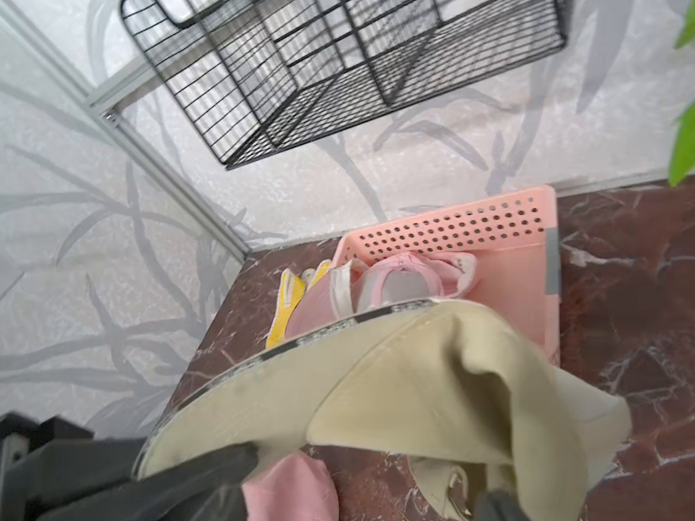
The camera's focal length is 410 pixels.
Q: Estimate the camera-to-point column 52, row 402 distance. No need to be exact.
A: 27 inches
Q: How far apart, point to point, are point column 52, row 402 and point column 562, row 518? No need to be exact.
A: 31 inches
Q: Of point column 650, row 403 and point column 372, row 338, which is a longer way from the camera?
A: point column 650, row 403
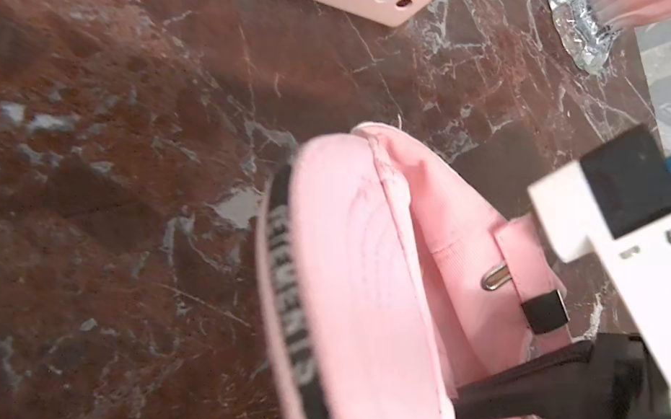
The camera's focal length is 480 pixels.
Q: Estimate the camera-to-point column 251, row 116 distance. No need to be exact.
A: 9 inches
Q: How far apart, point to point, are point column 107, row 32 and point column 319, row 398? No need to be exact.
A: 7 inches
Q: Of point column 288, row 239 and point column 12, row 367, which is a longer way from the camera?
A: point column 12, row 367
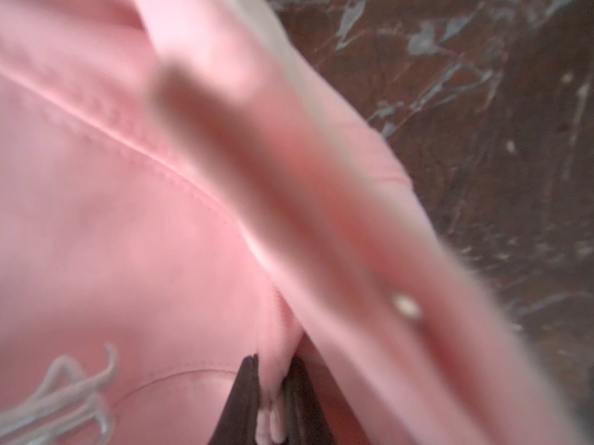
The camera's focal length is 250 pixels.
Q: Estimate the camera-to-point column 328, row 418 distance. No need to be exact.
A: 4 inches
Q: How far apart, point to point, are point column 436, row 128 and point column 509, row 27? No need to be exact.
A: 1 inch
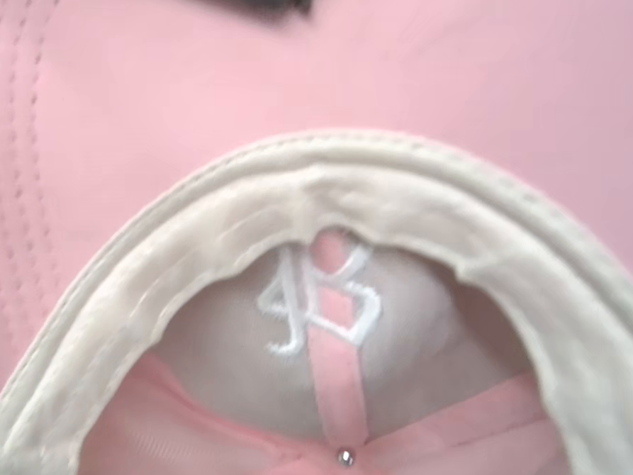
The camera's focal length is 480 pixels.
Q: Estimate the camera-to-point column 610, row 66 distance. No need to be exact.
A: 4 inches
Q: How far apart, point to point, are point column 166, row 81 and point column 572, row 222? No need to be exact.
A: 3 inches
